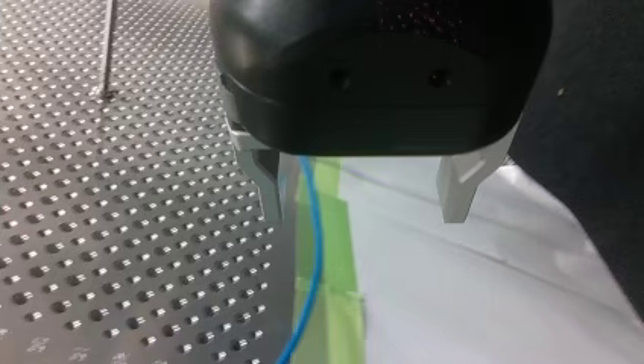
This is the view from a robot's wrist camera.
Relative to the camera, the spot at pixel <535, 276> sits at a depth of 475 mm.
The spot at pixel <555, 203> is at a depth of 666 mm.
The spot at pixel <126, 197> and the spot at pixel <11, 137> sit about 99 mm from each other.
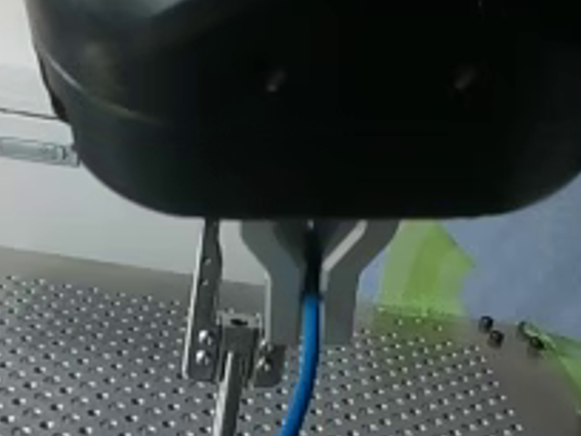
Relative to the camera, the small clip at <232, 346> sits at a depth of 269 mm.
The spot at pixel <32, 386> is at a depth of 466 mm.
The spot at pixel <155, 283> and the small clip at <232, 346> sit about 395 mm from each other.
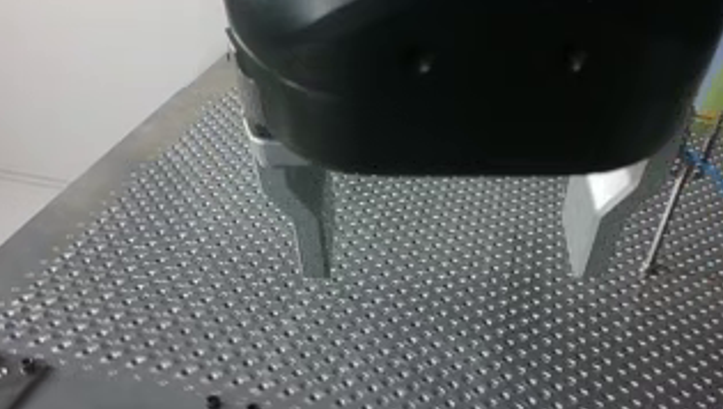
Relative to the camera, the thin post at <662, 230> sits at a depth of 649 mm.
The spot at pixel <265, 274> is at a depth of 635 mm.
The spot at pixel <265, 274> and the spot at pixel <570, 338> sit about 275 mm from each other.
